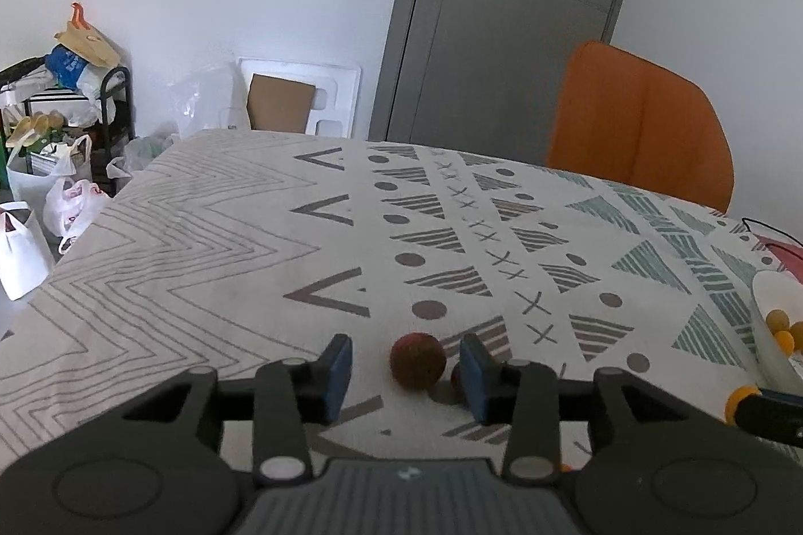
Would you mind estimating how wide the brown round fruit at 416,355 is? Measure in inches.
1.0
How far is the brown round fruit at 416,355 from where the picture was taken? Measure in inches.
7.0
